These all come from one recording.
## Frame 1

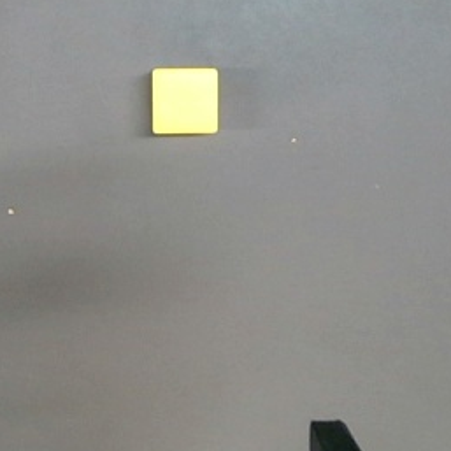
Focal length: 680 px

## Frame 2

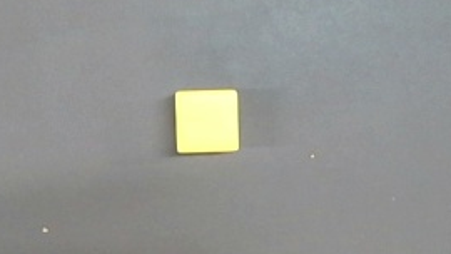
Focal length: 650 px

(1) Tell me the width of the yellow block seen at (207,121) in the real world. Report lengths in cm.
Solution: It's about 5.2 centimeters across.
